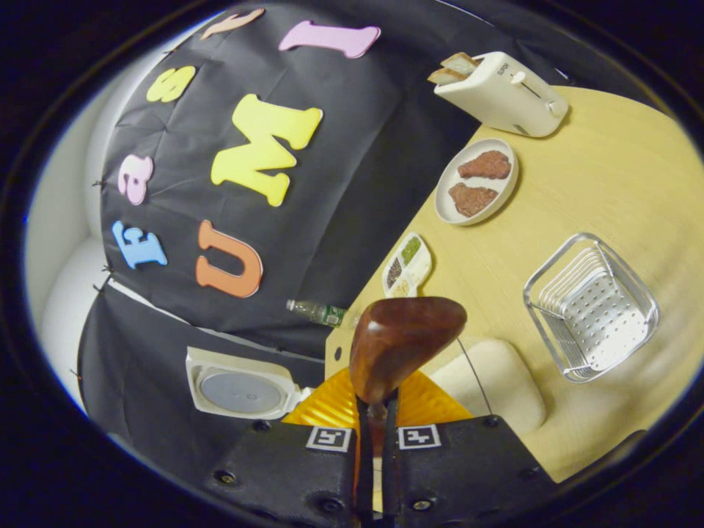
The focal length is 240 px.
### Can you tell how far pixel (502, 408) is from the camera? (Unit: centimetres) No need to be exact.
16 cm

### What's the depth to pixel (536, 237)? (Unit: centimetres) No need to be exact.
23 cm

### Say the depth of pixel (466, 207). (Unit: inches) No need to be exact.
15 in

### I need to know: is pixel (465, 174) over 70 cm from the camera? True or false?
false

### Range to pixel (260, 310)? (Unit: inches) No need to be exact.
37 in

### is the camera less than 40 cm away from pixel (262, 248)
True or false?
false

